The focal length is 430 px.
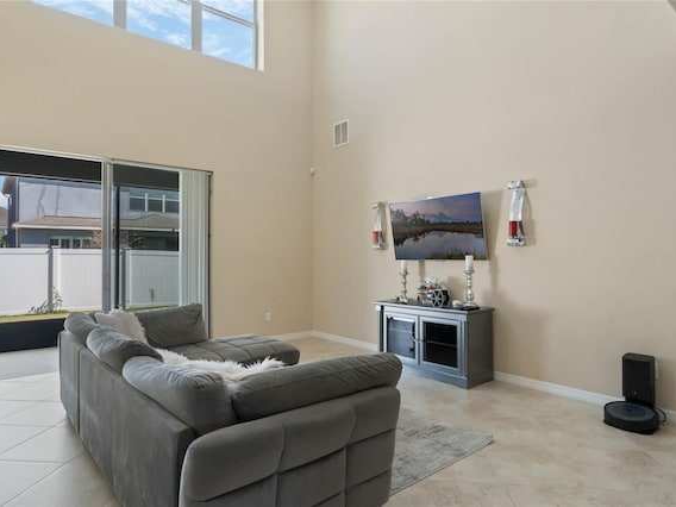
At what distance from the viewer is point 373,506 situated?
207 cm

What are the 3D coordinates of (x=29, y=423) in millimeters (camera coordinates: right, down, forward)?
(-2355, 1294, 3292)

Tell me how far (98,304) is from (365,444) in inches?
252

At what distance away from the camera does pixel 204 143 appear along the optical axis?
229 inches

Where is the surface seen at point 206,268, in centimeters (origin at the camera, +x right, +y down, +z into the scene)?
(-179, 20, 587)

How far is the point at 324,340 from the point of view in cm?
646

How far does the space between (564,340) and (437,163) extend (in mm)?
2344

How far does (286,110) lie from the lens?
664 centimetres

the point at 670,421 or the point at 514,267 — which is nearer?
the point at 670,421

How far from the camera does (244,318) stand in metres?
6.15

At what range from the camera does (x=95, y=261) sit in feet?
23.0

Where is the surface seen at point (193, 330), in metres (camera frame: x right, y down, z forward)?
(-1.40, 0.74, 4.17)

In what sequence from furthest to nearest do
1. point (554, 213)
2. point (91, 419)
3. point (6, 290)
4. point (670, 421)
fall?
point (6, 290)
point (554, 213)
point (670, 421)
point (91, 419)

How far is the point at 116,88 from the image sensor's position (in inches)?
201

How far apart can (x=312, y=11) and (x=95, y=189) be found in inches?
179

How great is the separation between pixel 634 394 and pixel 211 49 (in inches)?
246

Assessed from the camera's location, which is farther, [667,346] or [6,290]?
[6,290]

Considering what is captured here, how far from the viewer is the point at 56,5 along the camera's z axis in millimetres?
4775

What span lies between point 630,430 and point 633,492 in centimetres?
94

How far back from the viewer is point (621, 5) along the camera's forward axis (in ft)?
11.8

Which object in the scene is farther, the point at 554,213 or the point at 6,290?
the point at 6,290

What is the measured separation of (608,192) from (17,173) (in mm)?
7298

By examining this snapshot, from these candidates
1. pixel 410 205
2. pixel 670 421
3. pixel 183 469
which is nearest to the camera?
pixel 183 469
